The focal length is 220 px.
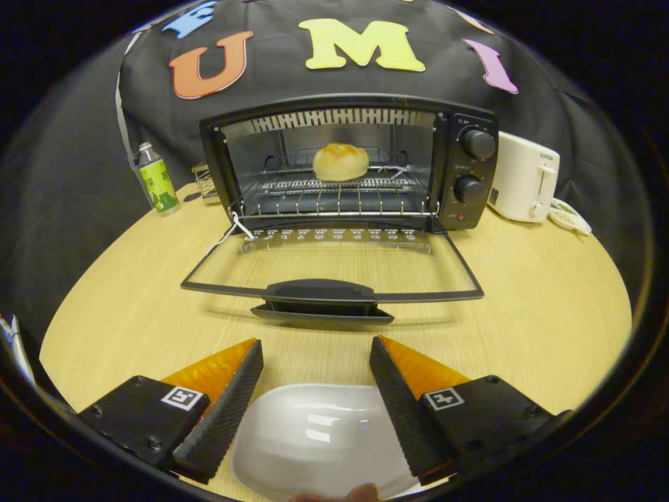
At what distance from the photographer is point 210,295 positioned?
0.216m

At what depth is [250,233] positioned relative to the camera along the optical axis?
26.1cm

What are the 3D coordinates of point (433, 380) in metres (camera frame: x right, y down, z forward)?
(0.050, 0.072, 0.084)

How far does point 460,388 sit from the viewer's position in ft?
0.213

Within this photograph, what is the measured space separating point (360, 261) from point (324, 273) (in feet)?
0.138

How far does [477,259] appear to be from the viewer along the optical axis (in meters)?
0.233

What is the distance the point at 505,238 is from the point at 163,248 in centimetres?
54.7

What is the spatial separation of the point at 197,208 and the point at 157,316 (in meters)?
0.299

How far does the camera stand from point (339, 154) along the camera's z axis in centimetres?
24.6

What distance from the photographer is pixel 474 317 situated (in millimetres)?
172

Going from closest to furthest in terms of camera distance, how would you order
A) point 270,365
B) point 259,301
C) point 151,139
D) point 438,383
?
point 438,383 → point 270,365 → point 259,301 → point 151,139

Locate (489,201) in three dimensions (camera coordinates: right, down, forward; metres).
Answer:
(0.276, -0.101, 0.316)

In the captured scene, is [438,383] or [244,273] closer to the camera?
[438,383]

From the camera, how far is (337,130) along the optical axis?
0.385 m

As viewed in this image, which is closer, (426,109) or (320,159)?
(426,109)

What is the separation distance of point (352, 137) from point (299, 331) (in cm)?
40.4

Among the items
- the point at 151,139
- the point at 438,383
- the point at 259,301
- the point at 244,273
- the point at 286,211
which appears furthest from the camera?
the point at 151,139

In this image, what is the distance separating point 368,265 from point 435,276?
73 mm

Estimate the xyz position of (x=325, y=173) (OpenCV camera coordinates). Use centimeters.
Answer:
(-1.0, -11.0, 26.1)

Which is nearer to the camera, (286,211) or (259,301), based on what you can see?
(259,301)

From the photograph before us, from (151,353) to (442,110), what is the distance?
0.416m

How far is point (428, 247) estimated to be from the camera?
24.7cm

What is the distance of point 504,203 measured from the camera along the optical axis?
28.4 centimetres
